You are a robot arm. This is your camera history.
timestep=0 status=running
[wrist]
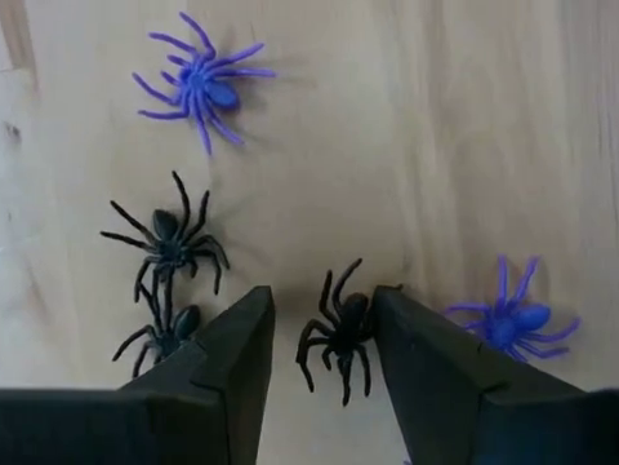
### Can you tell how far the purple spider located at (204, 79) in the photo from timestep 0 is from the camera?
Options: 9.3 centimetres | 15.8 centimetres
9.3 centimetres

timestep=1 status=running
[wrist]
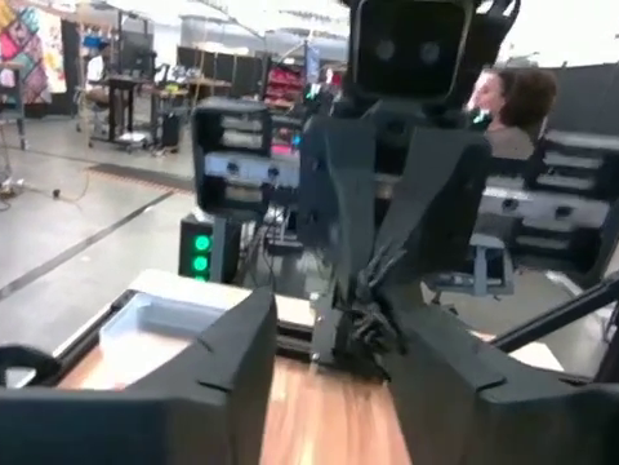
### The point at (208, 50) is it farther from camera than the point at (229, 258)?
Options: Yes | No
Yes

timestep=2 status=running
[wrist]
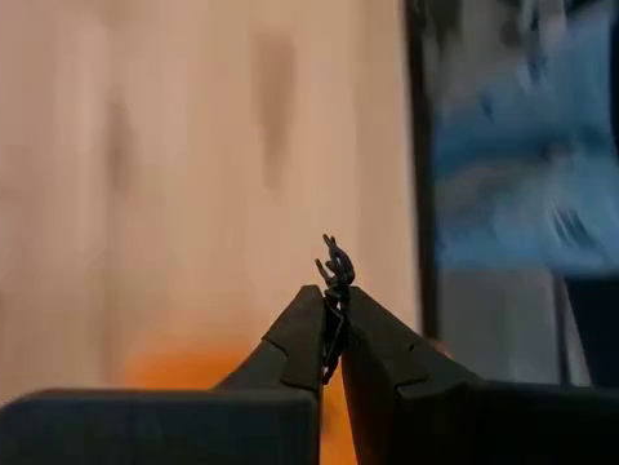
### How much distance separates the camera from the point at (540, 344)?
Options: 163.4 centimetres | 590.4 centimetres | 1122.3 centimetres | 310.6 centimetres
163.4 centimetres

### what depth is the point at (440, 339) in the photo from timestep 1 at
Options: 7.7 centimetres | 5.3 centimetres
7.7 centimetres

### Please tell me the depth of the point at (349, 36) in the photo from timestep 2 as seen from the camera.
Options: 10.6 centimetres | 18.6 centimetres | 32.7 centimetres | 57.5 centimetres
32.7 centimetres

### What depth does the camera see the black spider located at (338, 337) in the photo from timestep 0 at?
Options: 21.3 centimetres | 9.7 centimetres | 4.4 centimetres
9.7 centimetres

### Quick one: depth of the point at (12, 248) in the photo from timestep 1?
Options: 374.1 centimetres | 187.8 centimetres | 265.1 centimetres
265.1 centimetres

